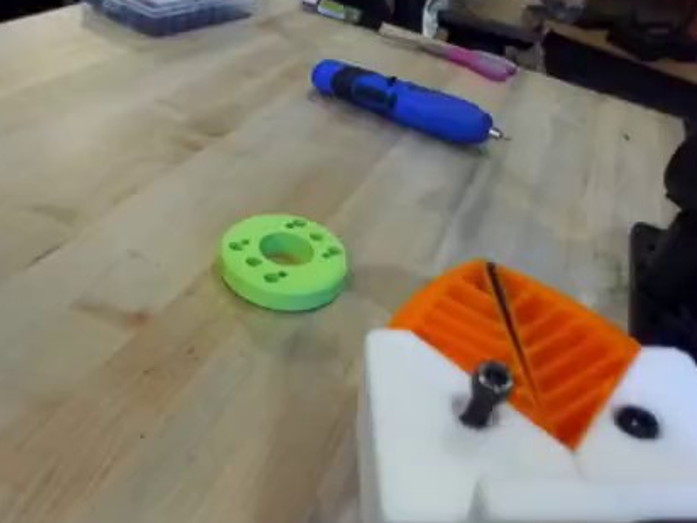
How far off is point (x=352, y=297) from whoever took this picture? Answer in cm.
42.7 centimetres.
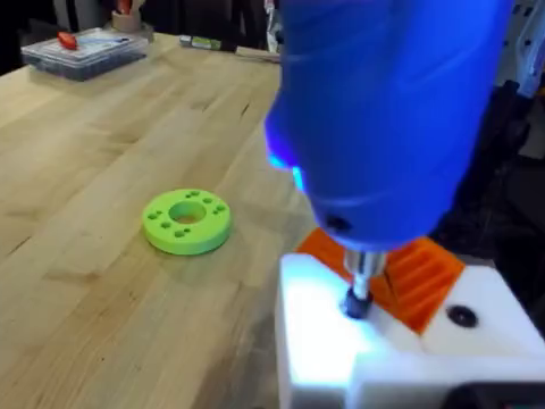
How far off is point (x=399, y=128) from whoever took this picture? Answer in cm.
8.3 centimetres.
